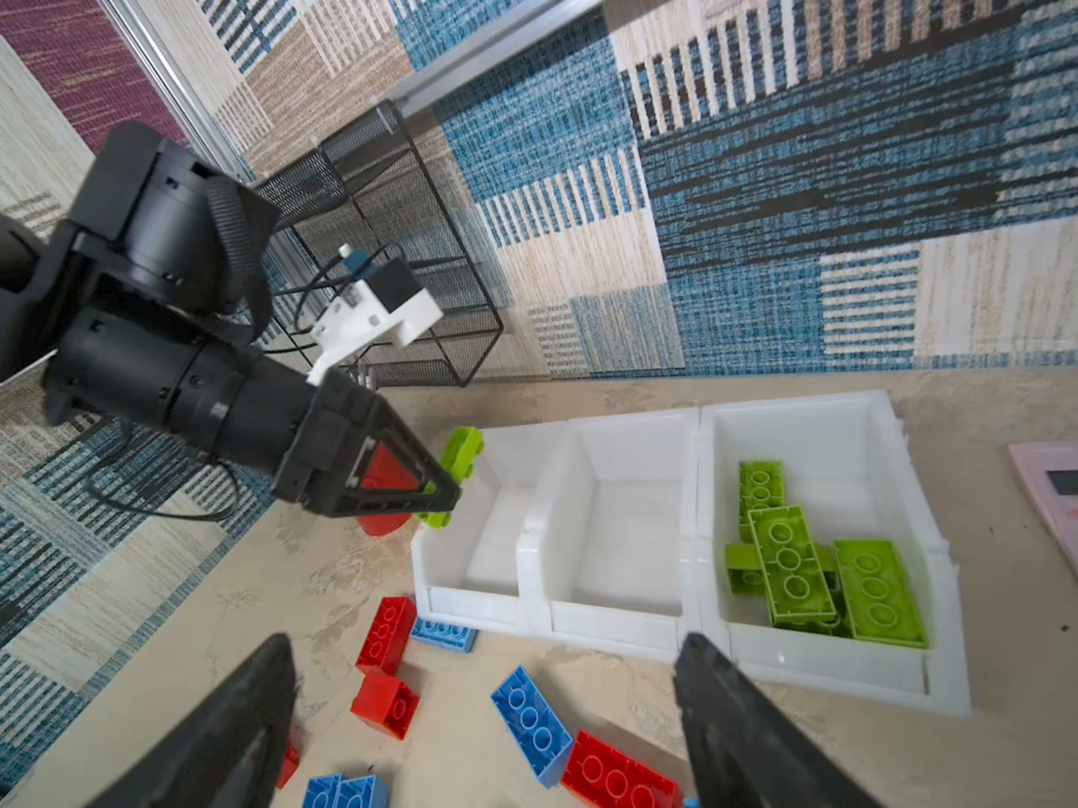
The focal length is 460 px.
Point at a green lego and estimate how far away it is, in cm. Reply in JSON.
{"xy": [874, 582], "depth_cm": 27.5}
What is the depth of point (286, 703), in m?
0.088
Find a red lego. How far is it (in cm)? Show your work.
Pixel: (384, 705)
Endpoints: (359, 691), (412, 715)
Span in pixels = √((412 - 359)² + (715 - 691)²) = 58 px
Real span ≈ 4.9 cm
Depth = focal length · real span / span in pixels = 460 · 4.9 / 58 = 38.9 cm
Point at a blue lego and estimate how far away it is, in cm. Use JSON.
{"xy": [542, 736], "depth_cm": 31.1}
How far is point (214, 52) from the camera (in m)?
0.642
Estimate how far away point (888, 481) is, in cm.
29.2
